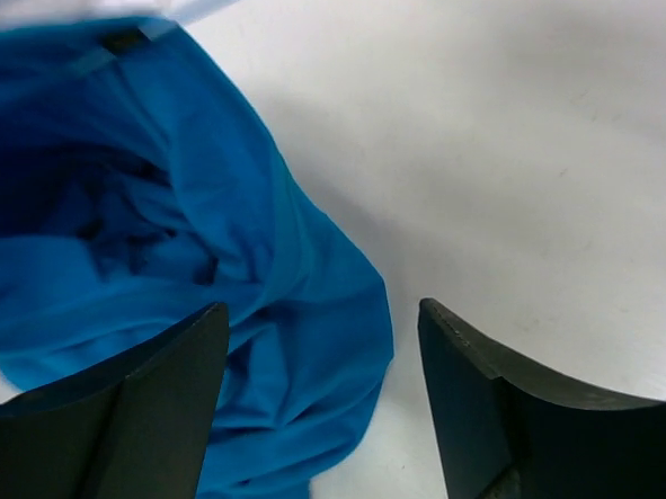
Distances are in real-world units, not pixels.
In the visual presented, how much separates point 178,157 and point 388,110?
15.9 centimetres

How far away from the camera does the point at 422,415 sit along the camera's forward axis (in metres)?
0.241

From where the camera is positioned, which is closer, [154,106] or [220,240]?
[154,106]

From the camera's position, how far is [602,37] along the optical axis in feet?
0.964

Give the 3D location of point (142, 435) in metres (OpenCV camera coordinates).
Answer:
(-0.036, 0.035, 0.084)

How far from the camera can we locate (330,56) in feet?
1.129

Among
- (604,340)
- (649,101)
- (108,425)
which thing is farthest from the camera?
(649,101)

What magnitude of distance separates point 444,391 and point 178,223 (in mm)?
197

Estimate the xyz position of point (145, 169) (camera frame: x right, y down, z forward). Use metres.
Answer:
(-0.113, -0.048, 0.270)

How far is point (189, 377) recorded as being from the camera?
11.0 cm

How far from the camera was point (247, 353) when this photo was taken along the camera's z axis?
0.229 m

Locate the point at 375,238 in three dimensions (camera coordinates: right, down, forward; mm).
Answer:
(27, -7, 283)

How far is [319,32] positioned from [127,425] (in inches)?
13.63

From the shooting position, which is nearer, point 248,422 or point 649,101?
point 248,422

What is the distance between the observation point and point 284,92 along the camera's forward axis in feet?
1.122

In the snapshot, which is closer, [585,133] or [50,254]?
[50,254]

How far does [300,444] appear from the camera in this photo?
0.226 m

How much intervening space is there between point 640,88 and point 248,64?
28.0 cm

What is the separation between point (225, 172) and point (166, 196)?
6.4 centimetres

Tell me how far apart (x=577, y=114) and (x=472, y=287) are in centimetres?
13.3

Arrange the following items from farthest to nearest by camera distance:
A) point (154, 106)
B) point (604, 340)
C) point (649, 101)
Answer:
point (649, 101) > point (604, 340) > point (154, 106)

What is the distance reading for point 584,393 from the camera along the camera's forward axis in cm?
7.0

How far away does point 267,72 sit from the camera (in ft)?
1.160
